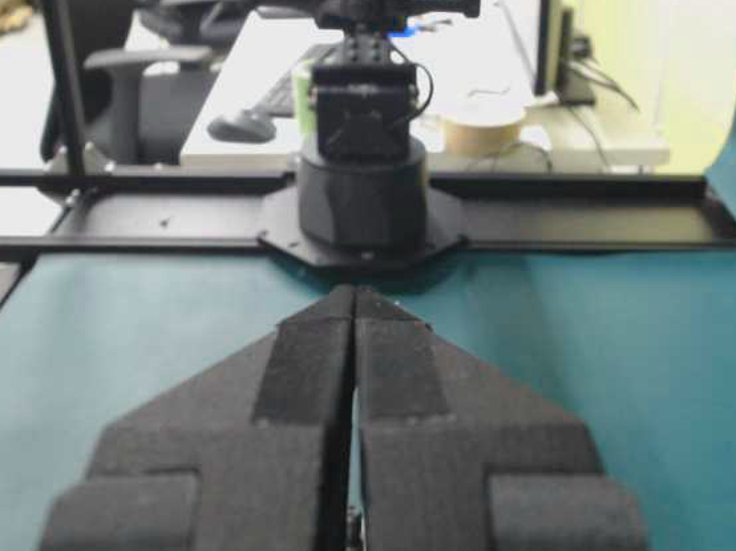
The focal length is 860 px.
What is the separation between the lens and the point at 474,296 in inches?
26.28

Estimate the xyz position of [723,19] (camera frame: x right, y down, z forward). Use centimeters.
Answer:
(54.4, -39.3, 132.5)

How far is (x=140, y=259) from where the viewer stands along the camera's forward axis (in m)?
0.73

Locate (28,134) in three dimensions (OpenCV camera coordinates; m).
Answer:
(-1.160, -0.482, 2.954)

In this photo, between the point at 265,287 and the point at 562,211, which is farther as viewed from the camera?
the point at 562,211

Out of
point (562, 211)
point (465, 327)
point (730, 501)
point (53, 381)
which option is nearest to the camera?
point (730, 501)

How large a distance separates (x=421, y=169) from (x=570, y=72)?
2.321ft

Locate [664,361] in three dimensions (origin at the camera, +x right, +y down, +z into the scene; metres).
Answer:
(0.204, 0.060, 0.594)

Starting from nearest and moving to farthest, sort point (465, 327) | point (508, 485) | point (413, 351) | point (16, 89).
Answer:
point (508, 485)
point (413, 351)
point (465, 327)
point (16, 89)

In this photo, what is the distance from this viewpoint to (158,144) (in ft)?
5.83

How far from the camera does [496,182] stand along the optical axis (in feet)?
2.74

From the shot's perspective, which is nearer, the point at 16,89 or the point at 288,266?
the point at 288,266

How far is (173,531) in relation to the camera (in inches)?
3.07

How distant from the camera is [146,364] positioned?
0.60 meters

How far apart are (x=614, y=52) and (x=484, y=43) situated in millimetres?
404

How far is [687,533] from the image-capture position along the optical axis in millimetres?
456

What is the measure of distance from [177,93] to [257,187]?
1.17 metres

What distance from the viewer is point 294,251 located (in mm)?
692

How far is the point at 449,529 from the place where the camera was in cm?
7.8

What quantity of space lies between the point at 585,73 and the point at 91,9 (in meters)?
1.13

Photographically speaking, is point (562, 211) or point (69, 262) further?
point (562, 211)

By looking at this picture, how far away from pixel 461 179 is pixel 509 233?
0.293 ft

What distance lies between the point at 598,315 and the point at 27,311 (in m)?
0.43
